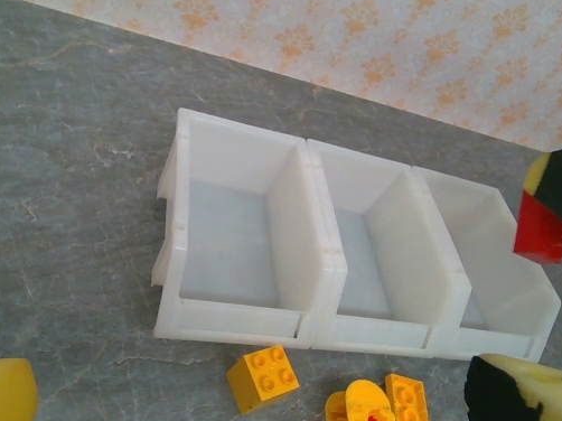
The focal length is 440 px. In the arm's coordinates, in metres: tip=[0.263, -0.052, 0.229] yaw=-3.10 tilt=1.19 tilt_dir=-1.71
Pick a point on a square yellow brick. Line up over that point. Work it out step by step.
Square yellow brick: at (263, 376)
Going straight down, the gripper lands: below the image
Error right in the image ≈ 0.087 m
Error up in the image ≈ 0.074 m
Image right, in the arm's axes = (cos(yaw), sin(yaw)) = (cos(-3.10), sin(-3.10)) = (-0.999, -0.042)
Image up, in the arm's axes = (-sin(yaw), cos(yaw)) = (0.042, -0.999)
Move = error right * image right + error up * image up = 0.087 * (-0.999, -0.042) + 0.074 * (0.042, -0.999) = (-0.084, -0.078) m
Target = tip + move = (0.263, -0.052) + (-0.084, -0.078) = (0.179, -0.130) m
Length of the move = sqrt((-0.084)^2 + (-0.078)^2) = 0.115 m
Lined up to begin with (within 0.02 m)? 0.115 >= 0.02, so no
